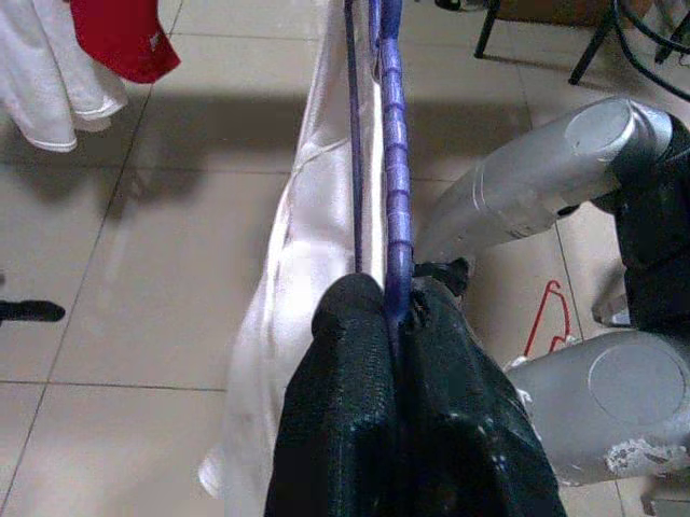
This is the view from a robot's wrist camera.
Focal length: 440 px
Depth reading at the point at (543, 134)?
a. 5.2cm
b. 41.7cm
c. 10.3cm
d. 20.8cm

b

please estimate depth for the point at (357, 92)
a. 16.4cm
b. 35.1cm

a

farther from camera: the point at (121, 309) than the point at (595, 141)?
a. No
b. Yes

b

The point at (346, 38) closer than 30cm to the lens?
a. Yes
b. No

a

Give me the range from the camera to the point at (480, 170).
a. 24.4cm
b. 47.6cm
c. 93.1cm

b

